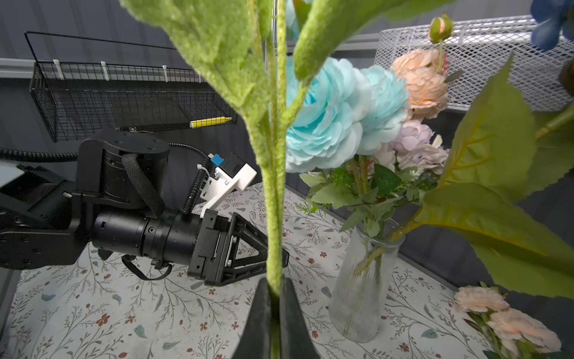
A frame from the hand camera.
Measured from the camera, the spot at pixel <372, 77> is 16 cm away.
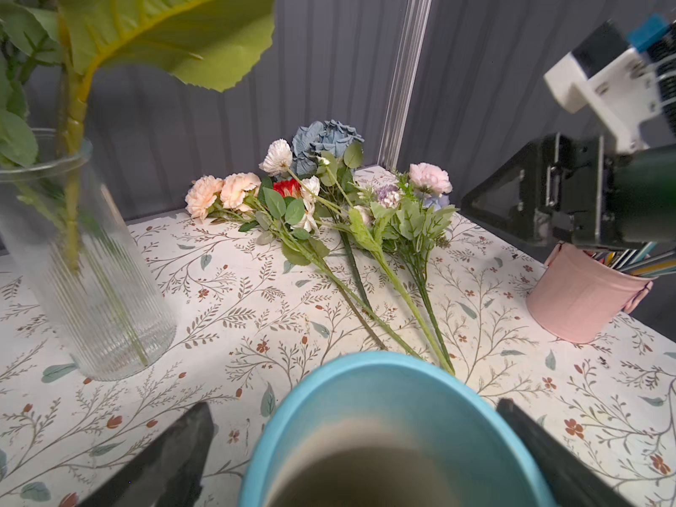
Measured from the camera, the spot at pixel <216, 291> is 38 cm away.
